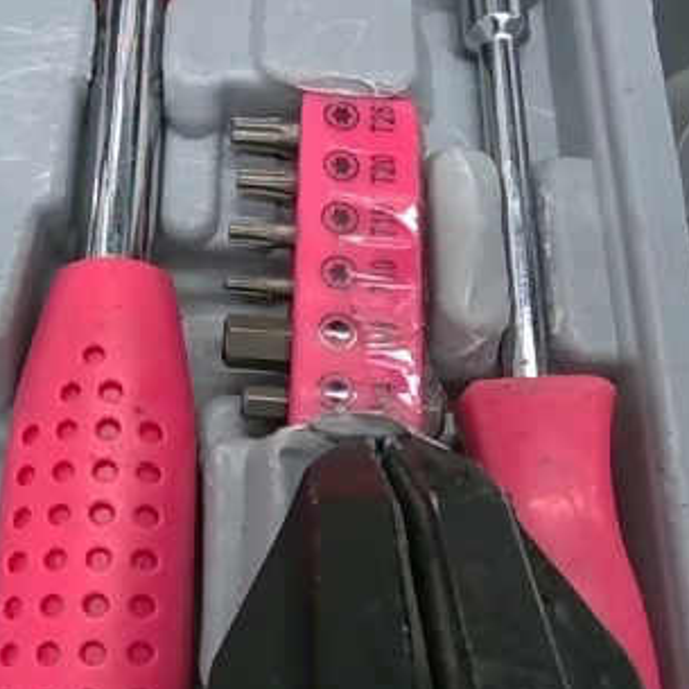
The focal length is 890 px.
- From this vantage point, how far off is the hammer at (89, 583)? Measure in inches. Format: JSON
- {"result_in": 3.5}
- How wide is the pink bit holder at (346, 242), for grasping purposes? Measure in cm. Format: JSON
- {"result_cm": 1.6}
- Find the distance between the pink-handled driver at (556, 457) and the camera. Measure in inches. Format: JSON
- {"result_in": 4.0}
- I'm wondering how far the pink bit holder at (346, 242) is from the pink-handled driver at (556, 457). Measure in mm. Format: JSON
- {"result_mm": 36}
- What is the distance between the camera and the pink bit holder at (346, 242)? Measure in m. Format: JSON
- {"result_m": 0.109}
